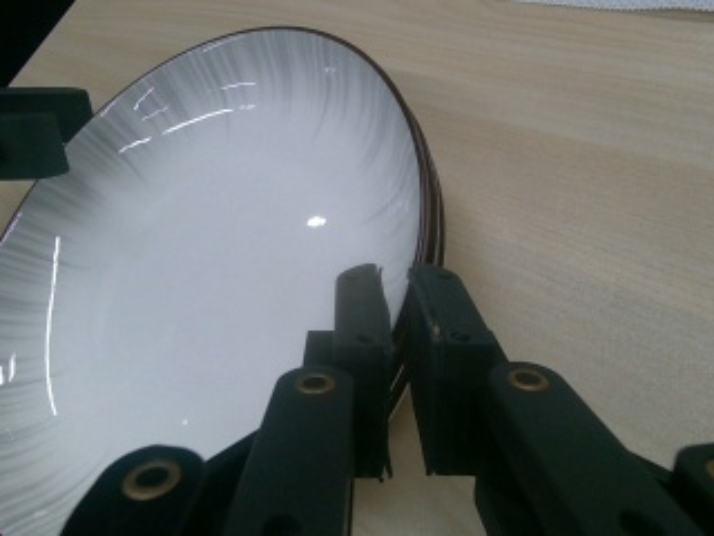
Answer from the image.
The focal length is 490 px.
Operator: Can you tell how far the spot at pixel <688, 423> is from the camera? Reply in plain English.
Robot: The distance between the camera and the spot at pixel <688, 423> comes out to 0.119 metres.
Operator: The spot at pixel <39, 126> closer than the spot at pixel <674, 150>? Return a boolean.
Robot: false
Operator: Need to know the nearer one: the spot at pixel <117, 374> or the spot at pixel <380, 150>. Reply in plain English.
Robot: For the spot at pixel <117, 374> versus the spot at pixel <380, 150>, closer to the camera is the spot at pixel <380, 150>.
